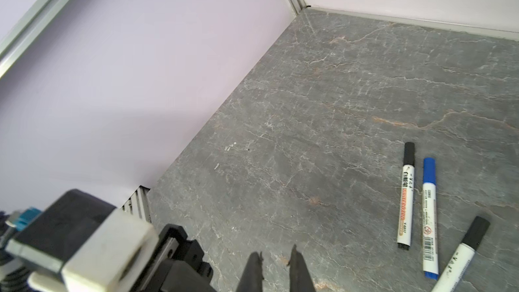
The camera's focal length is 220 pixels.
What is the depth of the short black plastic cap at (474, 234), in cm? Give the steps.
Physical span ≈ 3.3 cm
Endpoints: (469, 245), (483, 218)
Span in pixels = √((483 − 469)² + (245 − 218)²) = 30 px
Depth = focal length × physical span ÷ span in pixels = 220 × 3.3 ÷ 30 = 24.2 cm
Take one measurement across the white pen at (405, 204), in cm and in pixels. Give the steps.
Physical span ≈ 13.7 cm
Endpoints: (403, 248), (410, 142)
Span in pixels = √((410 − 403)² + (248 − 142)²) = 106 px
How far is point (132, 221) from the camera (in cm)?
10.8
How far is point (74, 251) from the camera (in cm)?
9.3
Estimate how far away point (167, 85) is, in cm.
59.0
